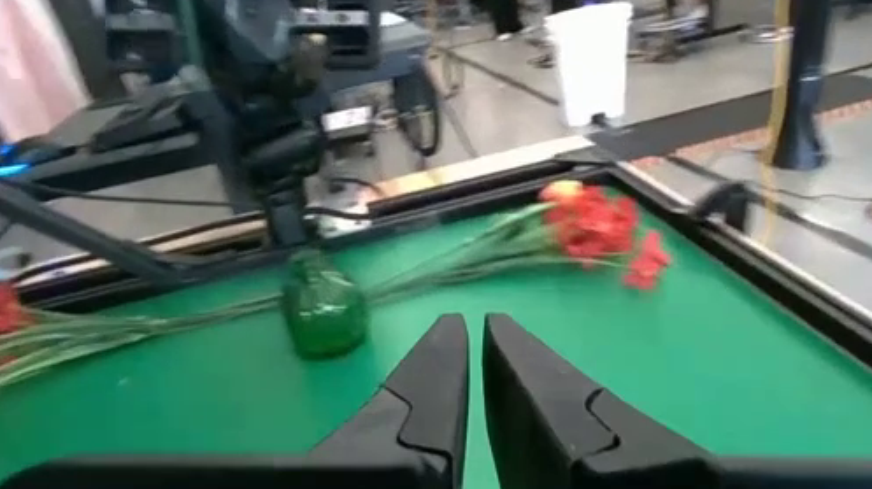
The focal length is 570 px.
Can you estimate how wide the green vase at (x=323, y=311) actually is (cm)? 6.7 cm
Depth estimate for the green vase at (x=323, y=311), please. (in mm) 458 mm
